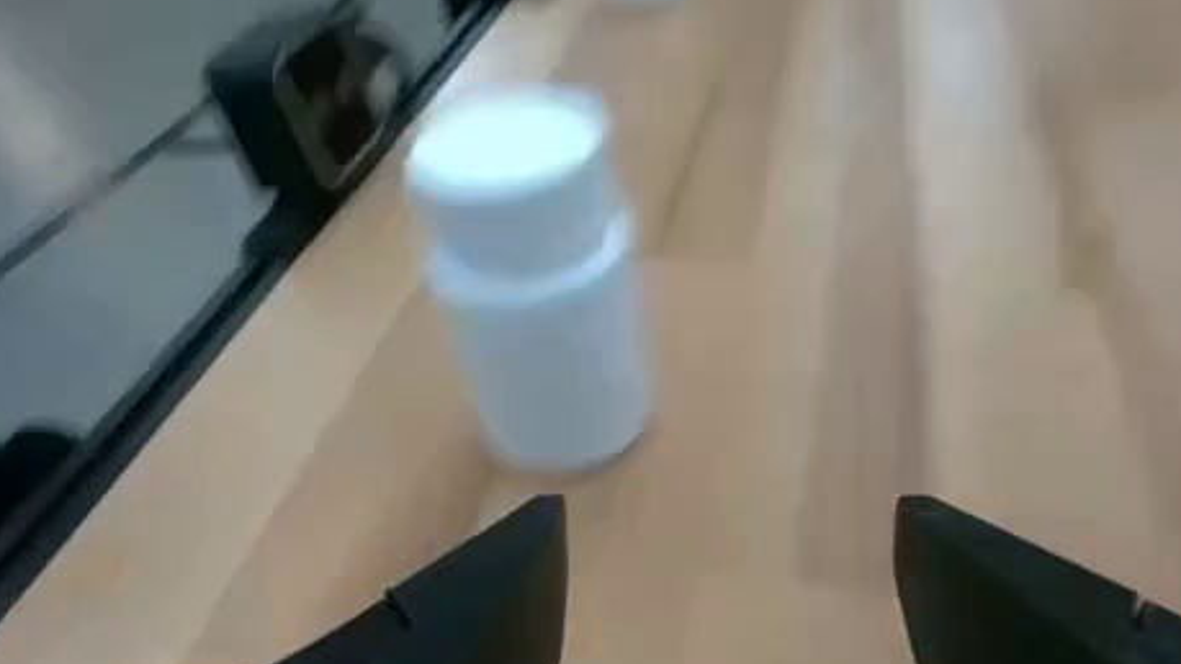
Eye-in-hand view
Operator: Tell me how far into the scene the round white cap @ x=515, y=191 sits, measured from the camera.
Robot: approx. 13.9cm
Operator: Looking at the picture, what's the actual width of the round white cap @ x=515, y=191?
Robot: approx. 3.5cm
